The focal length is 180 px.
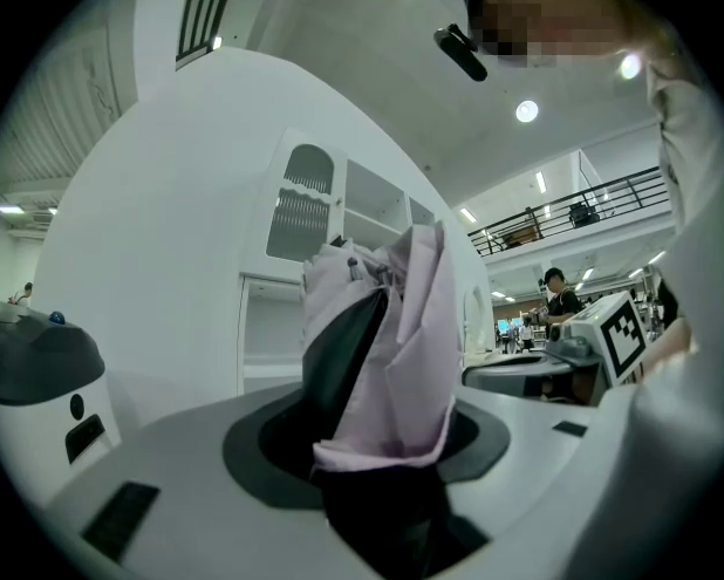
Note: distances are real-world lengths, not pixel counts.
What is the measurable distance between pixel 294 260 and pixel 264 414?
470 mm

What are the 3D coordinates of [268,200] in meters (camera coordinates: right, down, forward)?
(-0.281, -0.269, 0.468)

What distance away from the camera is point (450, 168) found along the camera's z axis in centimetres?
384.9

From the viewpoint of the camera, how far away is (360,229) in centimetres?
77.3

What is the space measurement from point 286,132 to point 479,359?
6.904 ft

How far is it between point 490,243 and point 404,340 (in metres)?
4.919

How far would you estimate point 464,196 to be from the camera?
4.085 m

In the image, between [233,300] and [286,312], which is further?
[286,312]

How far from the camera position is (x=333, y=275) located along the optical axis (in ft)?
0.320

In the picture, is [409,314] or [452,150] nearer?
[409,314]

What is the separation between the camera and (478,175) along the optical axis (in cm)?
353.7

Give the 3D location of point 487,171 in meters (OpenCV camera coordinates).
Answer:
(3.115, -2.951, 3.347)

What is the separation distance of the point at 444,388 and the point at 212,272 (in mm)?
515

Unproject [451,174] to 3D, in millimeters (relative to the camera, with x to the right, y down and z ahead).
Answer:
(2381, -3107, 3928)

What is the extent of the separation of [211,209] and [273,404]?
56.7 centimetres

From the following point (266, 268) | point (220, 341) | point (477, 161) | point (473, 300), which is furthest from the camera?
point (477, 161)

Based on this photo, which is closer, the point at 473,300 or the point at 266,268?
the point at 266,268

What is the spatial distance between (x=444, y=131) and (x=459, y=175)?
1214 millimetres

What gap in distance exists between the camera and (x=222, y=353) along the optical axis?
347 mm

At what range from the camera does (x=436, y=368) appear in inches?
2.60

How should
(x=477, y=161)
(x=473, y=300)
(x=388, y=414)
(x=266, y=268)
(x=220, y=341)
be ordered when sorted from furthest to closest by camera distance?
1. (x=477, y=161)
2. (x=473, y=300)
3. (x=266, y=268)
4. (x=220, y=341)
5. (x=388, y=414)

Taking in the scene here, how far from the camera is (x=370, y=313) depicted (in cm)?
8.2

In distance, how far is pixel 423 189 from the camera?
1.627 metres
